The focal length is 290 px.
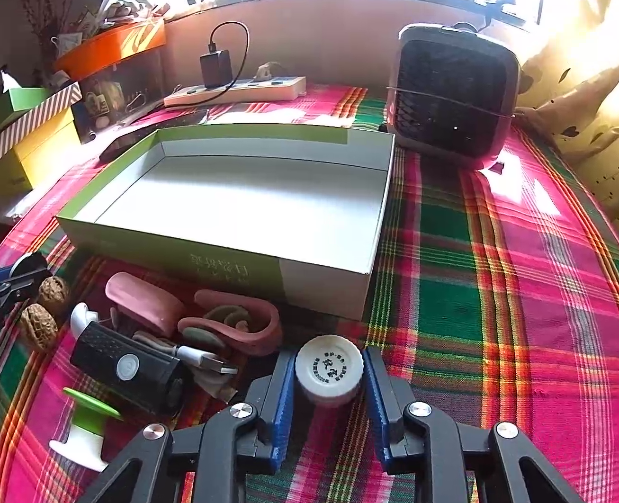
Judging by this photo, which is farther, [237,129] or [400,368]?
[237,129]

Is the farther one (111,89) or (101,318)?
(111,89)

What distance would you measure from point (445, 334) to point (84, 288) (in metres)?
0.232

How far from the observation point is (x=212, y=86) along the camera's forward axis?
0.432 metres

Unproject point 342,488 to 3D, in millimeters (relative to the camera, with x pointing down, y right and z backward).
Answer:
(90, 12, -84)

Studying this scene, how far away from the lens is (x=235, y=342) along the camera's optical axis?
0.118m

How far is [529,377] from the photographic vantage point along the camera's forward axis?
10.5 centimetres

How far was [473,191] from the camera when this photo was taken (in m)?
0.216

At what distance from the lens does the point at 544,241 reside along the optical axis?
6.89 inches

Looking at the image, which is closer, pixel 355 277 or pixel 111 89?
pixel 355 277

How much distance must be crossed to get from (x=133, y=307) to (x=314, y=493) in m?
0.117

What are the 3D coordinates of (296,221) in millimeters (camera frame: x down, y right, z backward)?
(-19, -9, -189)

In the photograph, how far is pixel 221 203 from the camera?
209mm

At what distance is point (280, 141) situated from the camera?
0.240 meters

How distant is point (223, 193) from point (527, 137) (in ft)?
1.511

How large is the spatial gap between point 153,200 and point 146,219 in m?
0.026

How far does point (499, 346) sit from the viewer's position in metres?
0.120

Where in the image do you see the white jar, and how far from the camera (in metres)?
(329,372), 0.102 metres
